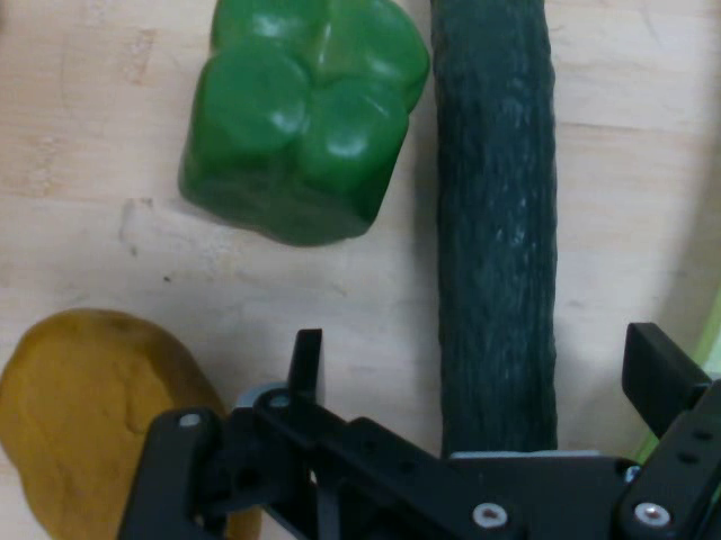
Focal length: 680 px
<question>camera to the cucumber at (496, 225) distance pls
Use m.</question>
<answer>0.206 meters.</answer>
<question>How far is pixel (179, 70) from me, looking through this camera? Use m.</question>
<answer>0.264 meters.</answer>
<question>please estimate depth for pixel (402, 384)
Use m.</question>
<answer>0.233 meters.</answer>
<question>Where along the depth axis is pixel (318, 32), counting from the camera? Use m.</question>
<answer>0.178 meters.</answer>
